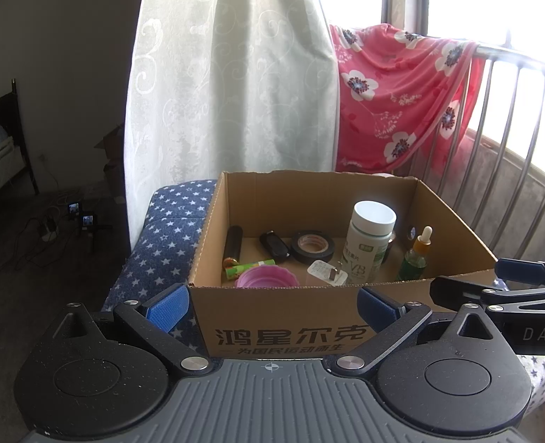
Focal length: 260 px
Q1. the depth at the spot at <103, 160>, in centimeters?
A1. 154.4 centimeters

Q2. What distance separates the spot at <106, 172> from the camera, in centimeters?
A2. 128.2 centimeters

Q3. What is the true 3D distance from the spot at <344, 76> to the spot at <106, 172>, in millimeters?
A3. 1480 millimeters

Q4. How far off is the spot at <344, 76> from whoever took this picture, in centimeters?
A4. 133.3 centimeters

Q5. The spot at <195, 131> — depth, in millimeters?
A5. 618 millimeters

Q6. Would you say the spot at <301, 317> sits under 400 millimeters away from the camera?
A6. yes

